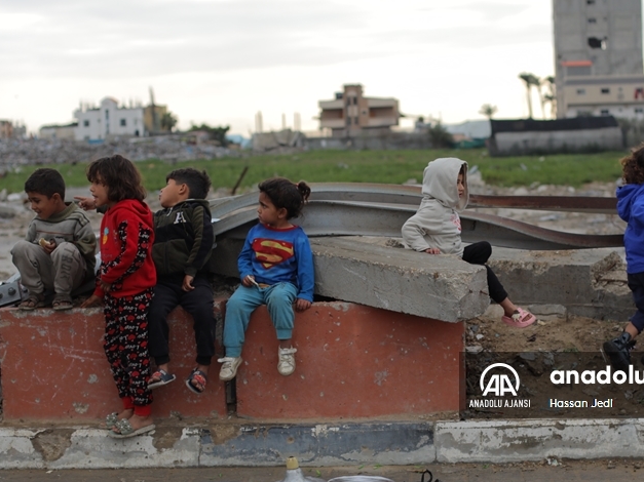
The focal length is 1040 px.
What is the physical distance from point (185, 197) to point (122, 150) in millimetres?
65860

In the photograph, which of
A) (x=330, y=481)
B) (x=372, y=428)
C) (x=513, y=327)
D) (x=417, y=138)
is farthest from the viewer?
(x=417, y=138)

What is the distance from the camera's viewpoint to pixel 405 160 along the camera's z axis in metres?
48.8

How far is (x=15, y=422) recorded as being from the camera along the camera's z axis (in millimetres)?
6271

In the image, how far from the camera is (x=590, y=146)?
53615mm

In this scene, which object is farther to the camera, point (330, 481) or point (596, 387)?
point (596, 387)

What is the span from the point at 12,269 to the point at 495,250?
8.18 meters

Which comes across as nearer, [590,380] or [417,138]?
[590,380]

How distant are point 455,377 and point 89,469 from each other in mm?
2159

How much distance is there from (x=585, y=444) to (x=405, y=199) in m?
2.08

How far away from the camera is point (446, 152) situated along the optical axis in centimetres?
6082

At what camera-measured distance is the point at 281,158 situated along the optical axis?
6160 cm

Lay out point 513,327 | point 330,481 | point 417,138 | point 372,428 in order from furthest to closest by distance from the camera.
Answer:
point 417,138
point 513,327
point 372,428
point 330,481

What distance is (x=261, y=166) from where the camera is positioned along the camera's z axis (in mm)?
50022

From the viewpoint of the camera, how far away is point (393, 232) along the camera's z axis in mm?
6835

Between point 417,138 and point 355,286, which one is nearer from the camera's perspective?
point 355,286

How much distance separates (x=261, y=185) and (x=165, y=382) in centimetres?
122

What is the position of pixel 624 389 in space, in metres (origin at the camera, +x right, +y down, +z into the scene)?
(1.95, 0.95, 6.58)

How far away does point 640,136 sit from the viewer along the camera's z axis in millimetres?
56607

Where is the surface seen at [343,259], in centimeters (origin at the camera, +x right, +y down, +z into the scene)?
(12, 11, 593)

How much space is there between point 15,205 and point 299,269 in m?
20.5

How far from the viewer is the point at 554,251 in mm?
8681

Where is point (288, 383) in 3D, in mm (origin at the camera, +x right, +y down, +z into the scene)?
(-195, 822, 6018)
